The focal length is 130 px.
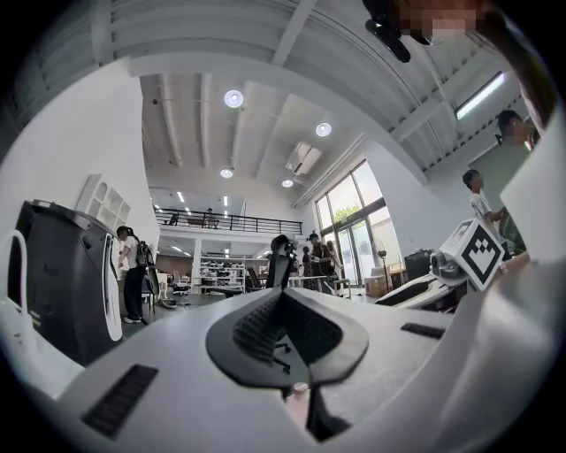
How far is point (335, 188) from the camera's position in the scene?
5.889 metres

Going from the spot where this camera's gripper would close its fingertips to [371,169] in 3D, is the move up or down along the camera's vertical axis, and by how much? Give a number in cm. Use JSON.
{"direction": "up", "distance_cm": 184.6}

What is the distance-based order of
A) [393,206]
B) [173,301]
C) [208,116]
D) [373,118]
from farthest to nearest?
[208,116] > [393,206] > [173,301] > [373,118]

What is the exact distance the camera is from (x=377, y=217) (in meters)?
3.871

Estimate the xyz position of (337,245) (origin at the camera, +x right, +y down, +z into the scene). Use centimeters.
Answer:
(244.5, 96.2, 547.6)

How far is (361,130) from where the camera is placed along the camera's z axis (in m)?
1.345

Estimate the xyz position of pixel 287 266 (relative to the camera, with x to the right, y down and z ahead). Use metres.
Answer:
(0.068, 0.430, 1.280)

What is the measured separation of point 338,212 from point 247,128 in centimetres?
525.1

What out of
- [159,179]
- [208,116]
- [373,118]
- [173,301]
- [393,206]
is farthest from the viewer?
[159,179]

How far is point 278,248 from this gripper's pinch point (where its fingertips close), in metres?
0.947

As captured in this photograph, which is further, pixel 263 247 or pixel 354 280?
pixel 263 247

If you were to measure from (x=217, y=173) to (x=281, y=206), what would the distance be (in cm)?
392.2

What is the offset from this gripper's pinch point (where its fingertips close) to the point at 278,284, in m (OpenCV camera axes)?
(-0.032, 0.461, 0.951)

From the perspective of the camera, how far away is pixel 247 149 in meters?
5.567

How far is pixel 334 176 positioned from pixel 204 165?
6.430 metres

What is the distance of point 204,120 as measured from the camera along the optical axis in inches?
155.61

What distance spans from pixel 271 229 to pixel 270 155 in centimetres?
366.4

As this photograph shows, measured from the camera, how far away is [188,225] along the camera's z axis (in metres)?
5.478

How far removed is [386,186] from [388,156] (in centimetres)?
94.5

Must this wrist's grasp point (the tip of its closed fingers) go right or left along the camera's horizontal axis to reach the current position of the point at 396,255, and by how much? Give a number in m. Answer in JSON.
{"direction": "right", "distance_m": 3.341}

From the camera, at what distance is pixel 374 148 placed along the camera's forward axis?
356.2cm

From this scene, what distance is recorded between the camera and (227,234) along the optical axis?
5.832 metres

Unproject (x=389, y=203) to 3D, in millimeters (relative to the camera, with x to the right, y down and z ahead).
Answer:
(3110, -558, 3180)

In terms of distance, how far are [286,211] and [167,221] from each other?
6095 millimetres

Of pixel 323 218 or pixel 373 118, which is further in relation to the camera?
pixel 323 218

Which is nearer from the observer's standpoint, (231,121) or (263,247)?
(231,121)

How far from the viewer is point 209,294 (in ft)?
16.785
